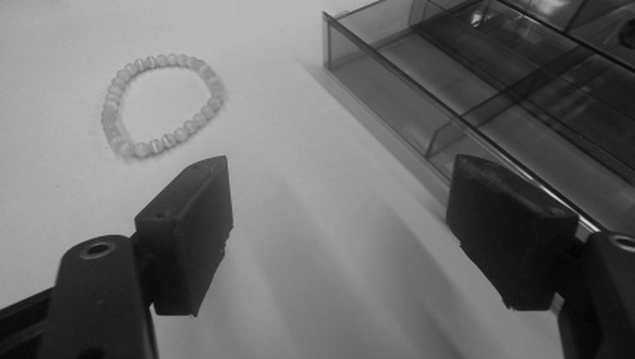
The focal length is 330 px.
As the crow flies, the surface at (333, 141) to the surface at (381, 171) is 26 mm.
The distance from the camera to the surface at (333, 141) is 148 mm.
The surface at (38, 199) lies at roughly 128 mm from the camera.
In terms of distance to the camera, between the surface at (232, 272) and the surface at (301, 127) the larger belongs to the surface at (301, 127).
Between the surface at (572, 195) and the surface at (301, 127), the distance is 118 mm.
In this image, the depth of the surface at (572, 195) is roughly 132 mm.
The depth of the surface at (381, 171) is 139 mm.
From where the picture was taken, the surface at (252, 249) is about 118 mm away.
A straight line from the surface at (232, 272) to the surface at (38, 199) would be 87 mm long.
